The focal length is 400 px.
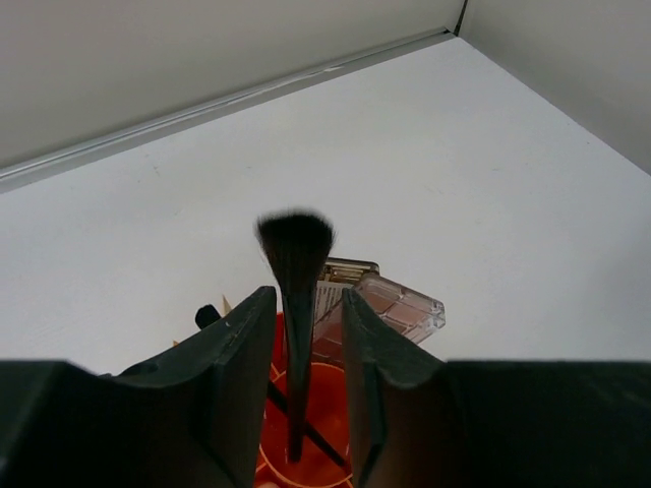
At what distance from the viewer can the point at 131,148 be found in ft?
1.486

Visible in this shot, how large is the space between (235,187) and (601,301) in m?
0.397

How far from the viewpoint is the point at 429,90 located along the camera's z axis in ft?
1.843

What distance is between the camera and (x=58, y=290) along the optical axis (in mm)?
352

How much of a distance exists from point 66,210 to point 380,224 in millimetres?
323

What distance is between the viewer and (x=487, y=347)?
35.9cm

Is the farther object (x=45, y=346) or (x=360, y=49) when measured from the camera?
(x=360, y=49)

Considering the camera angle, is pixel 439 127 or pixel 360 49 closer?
pixel 439 127

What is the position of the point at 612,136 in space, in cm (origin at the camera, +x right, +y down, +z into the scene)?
(42.9, -16.7, 57.8)

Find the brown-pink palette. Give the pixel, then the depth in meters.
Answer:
(392,310), 0.217 meters

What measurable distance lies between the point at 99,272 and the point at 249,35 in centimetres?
34.2

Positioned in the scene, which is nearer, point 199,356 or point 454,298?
point 199,356

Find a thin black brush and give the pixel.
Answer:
(295, 305)

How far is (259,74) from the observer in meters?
0.550

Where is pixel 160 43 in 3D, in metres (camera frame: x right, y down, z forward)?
(-0.182, -0.233, 0.443)

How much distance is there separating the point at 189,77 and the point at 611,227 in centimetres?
53.5

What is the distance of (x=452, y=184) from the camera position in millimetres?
466

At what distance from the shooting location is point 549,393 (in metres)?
0.032

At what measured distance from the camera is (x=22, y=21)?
36.0cm
